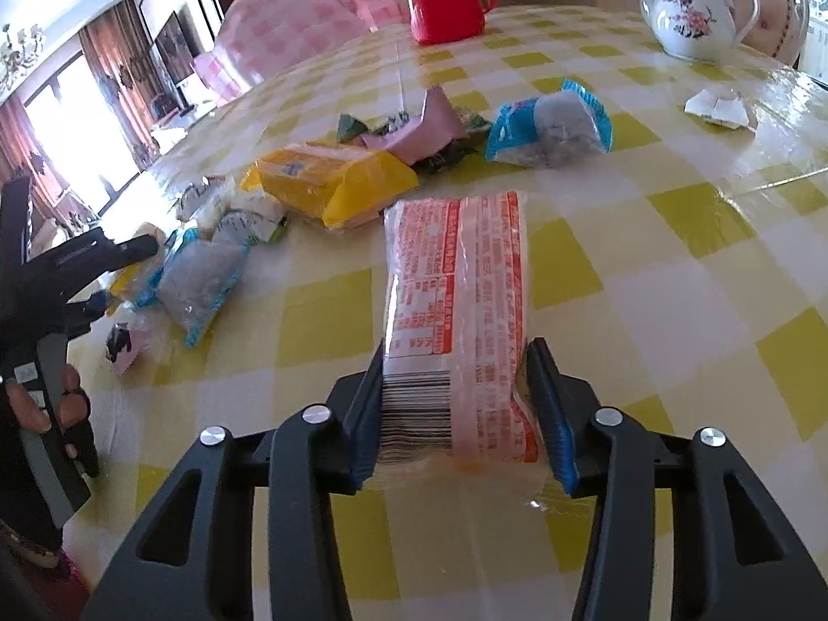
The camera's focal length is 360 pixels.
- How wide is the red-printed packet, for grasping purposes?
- 44 millimeters
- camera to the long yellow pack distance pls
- 187 millimeters
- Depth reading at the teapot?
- 308 millimeters
